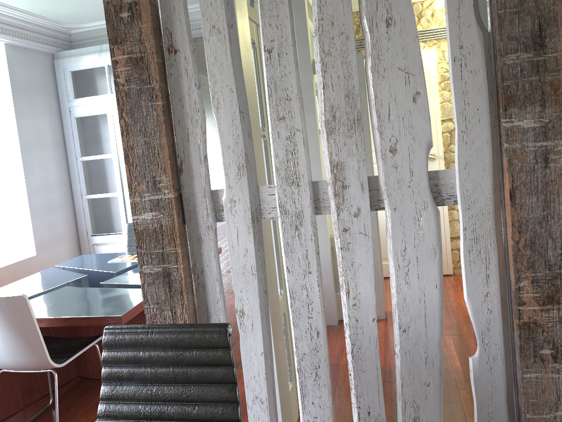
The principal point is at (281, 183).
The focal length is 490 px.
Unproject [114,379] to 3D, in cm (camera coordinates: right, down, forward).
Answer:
(-51, 61, 151)

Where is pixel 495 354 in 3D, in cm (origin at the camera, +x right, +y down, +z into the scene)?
(71, 56, 160)

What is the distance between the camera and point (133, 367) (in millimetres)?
1498

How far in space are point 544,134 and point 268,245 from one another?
1138 mm

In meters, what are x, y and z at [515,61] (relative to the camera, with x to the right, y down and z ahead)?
(0.70, -0.36, 1.45)

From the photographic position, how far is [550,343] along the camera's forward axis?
1514 millimetres

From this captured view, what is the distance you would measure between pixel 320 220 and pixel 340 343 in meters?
0.95

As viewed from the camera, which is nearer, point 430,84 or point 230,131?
point 230,131

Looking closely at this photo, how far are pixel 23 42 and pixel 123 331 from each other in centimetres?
437

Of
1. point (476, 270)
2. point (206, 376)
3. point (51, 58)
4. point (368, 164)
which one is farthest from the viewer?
point (51, 58)

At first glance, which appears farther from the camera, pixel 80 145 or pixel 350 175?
pixel 80 145

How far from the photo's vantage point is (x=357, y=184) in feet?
5.36

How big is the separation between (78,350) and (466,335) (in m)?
2.64

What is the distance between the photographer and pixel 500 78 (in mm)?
1470

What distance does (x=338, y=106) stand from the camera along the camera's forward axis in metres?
1.62

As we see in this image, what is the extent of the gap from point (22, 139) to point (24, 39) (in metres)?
1.00

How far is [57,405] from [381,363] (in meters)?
1.98

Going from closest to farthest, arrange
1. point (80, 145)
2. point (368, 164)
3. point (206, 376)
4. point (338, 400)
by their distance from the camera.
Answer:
1. point (206, 376)
2. point (338, 400)
3. point (368, 164)
4. point (80, 145)

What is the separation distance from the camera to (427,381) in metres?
1.65

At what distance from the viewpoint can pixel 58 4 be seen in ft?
14.5

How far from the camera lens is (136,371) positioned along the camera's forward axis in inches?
58.7

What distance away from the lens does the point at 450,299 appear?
14.1 ft
